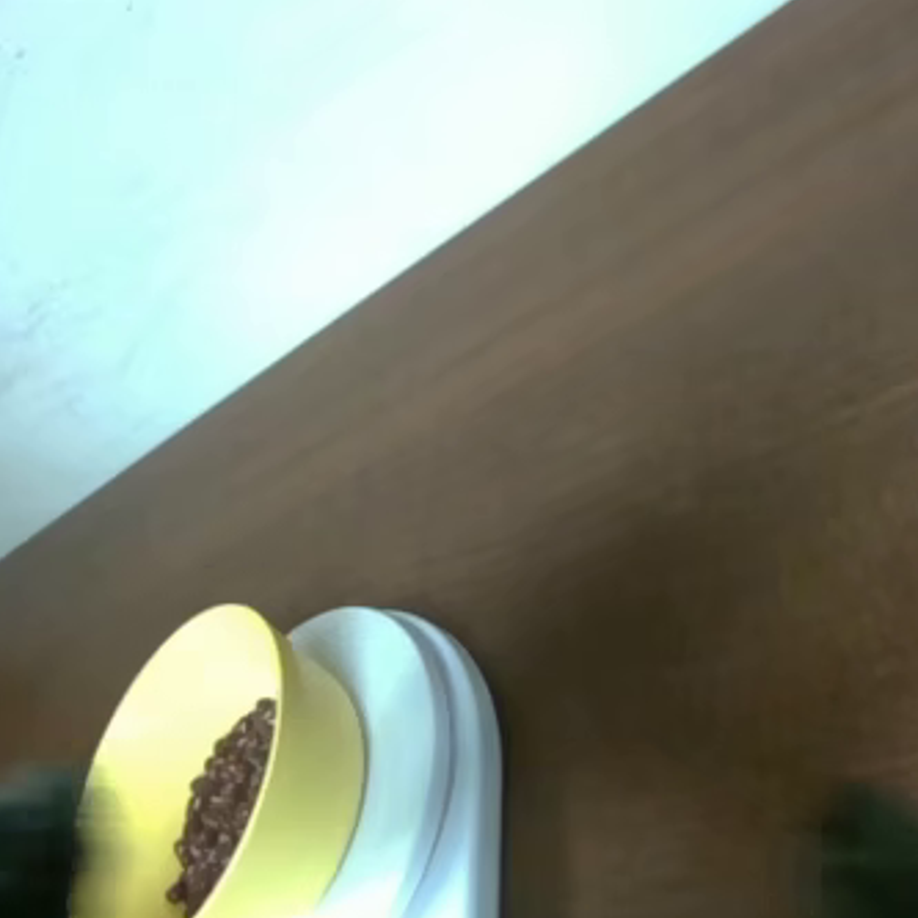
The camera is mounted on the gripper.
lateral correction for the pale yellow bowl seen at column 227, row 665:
Left
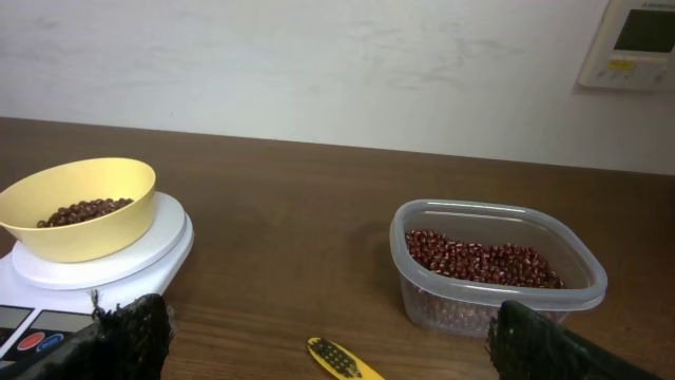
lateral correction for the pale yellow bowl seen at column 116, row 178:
Left
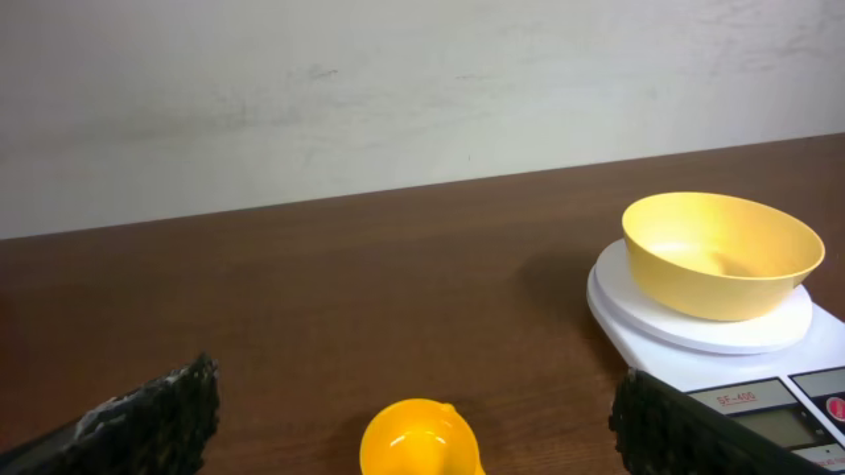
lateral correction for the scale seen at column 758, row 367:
Right
